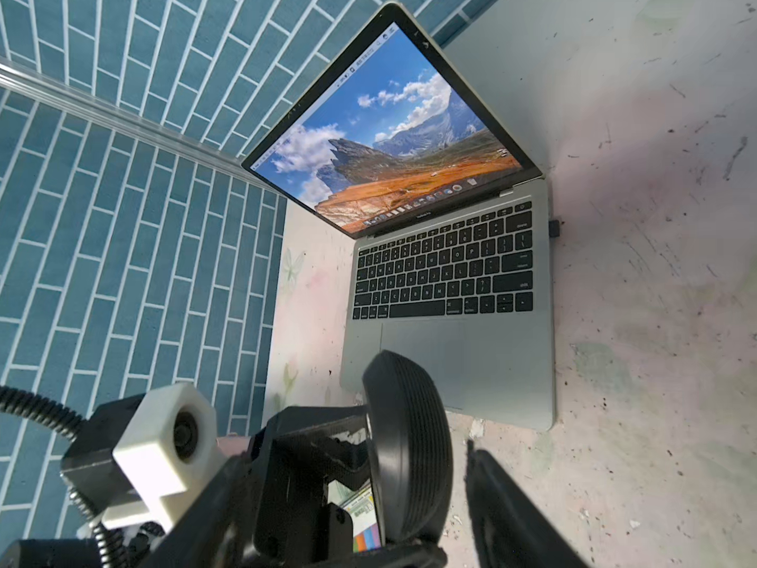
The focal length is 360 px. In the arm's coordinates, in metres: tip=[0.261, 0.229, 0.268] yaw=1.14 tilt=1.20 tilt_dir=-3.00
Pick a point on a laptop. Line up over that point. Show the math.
Laptop: at (507, 372)
Spot straight below the gripper: (676, 454)
Offset right in the image ≈ -0.105 m
Offset up in the image ≈ 0.060 m
Image right, in the arm's axes = (cos(yaw), sin(yaw)) = (cos(1.14), sin(1.14)) = (0.418, 0.909)
Image up, in the arm's axes = (-sin(yaw), cos(yaw)) = (-0.909, 0.418)
Move = offset right × image right + offset up × image up = -0.105 × (0.418, 0.909) + 0.060 × (-0.909, 0.418) = (-0.098, -0.070) m
Target = tip + move = (0.261, 0.229) + (-0.098, -0.070) = (0.163, 0.159) m
Distance to move = √((-0.098)² + (-0.070)²) = 0.120 m
Lined up before the move (within 0.02 m)? 0.120 ≥ 0.02, so no
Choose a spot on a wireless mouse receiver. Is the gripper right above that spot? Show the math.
Wireless mouse receiver: at (554, 228)
Spot straight below the gripper: (676, 454)
Offset right in the image ≈ -0.037 m
Offset up in the image ≈ 0.173 m
Image right, in the arm's axes = (cos(yaw), sin(yaw)) = (cos(1.14), sin(1.14)) = (0.418, 0.909)
Image up, in the arm's axes = (-sin(yaw), cos(yaw)) = (-0.909, 0.418)
Move = offset right × image right + offset up × image up = -0.037 × (0.418, 0.909) + 0.173 × (-0.909, 0.418) = (-0.173, 0.039) m
Target = tip + move = (0.261, 0.229) + (-0.173, 0.039) = (0.088, 0.268) m
Distance to move = √((-0.173)² + 0.039²) = 0.177 m
Lined up (within 0.02 m)? 0.177 ≥ 0.02, so no
